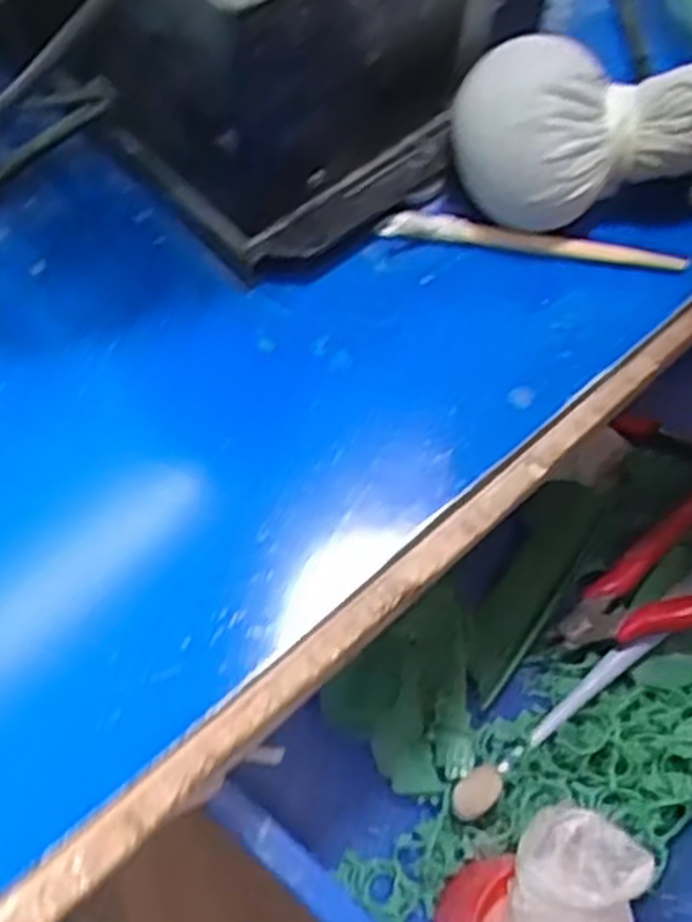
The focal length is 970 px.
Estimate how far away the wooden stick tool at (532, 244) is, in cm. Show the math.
Edge pixels: (381, 222), (688, 259)
True span across the line of sight ≈ 11.1 cm
Span in pixels = √((688 - 381)² + (259 - 222)²) = 309 px
Depth = focal length · true span / span in pixels = 970 · 11.1 / 309 = 34.8 cm
